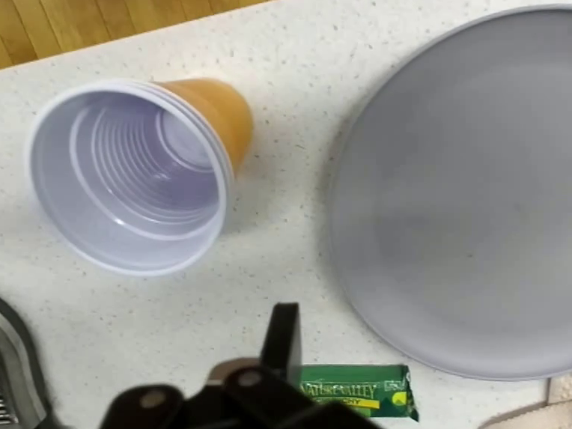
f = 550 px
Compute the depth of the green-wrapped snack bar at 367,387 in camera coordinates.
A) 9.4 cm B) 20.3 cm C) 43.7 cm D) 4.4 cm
C) 43.7 cm
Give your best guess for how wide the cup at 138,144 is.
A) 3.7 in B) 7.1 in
A) 3.7 in
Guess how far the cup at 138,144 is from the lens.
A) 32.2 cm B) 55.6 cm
A) 32.2 cm
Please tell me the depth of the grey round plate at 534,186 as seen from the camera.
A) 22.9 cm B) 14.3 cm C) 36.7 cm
C) 36.7 cm
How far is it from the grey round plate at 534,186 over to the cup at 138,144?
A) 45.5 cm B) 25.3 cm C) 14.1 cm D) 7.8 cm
B) 25.3 cm
